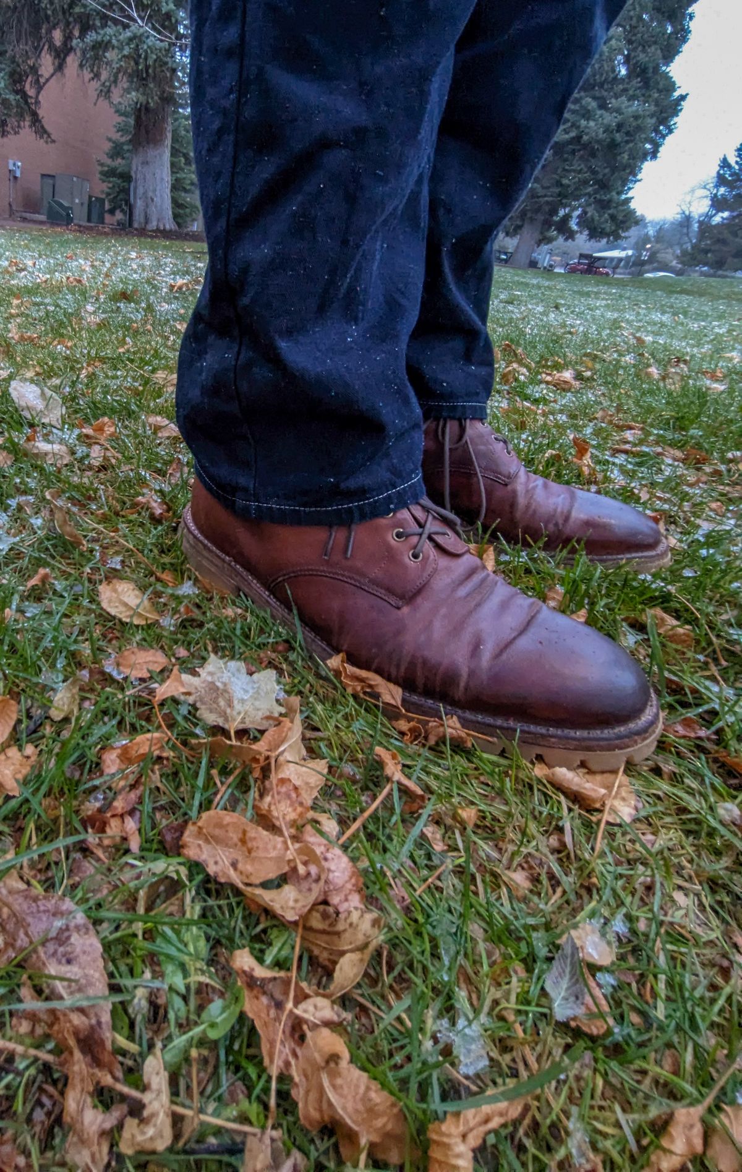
Width-wise, the brown leather boot at [436, 627] comes in at 4.0 inches.
The distance separating the brown leather boot at [436, 627] and the gum rubber sole at [423, 705] is roughly 1.8 inches.
The object referred to as the brown leather boot at [436, 627] is roughly 12.2 inches long.
Measured from the camera, the farther of the gum rubber sole at [423, 705] and the fallen dry leaf at [347, 1101] is the gum rubber sole.
In the real world, the longest dimension of the gum rubber sole at [423, 705] is about 11.1 inches.
